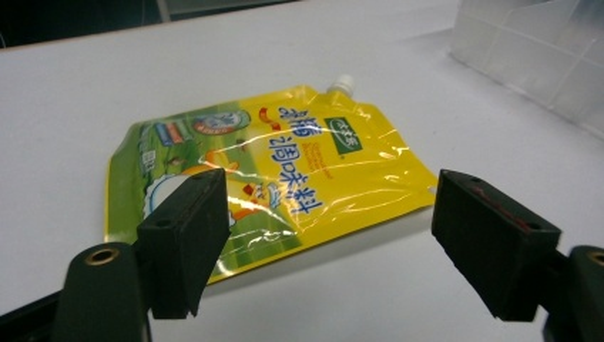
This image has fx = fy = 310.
[INFO] depth to the spot at pixel (383, 42) (inches): 15
[INFO] farther of the spot at pixel (57, 141) and the spot at pixel (486, 314): spot at pixel (57, 141)
[INFO] viewer distance to the spot at pixel (512, 201) (inches): 3
[INFO] range to the spot at pixel (191, 150) (inches): 8
[INFO] nearer of the spot at pixel (322, 245) and the spot at pixel (329, 157): spot at pixel (322, 245)
